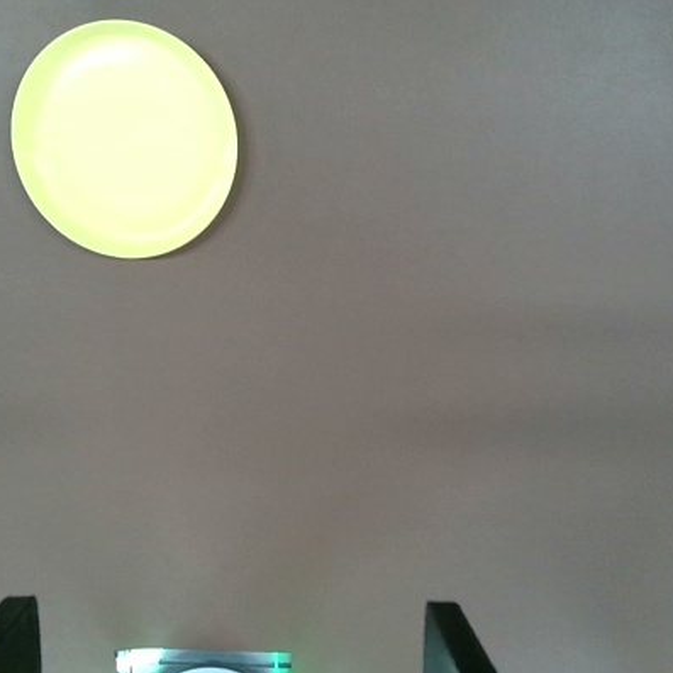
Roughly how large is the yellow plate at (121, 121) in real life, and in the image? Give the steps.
Physical size ≈ 18.7 cm
Edge pixels: (124, 21), (124, 256)
Apparent size = 256 - 21 = 235 px
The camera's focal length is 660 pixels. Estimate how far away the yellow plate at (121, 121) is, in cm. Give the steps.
Depth = focal length · physical size / apparent size = 660 · 18.7 / 235 = 52.5 cm
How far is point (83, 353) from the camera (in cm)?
61.7
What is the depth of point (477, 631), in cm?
72.1
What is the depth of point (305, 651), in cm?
73.1
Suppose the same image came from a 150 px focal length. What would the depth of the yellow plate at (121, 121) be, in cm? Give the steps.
Depth = focal length · physical size / apparent size = 150 · 18.7 / 235 = 11.9 cm
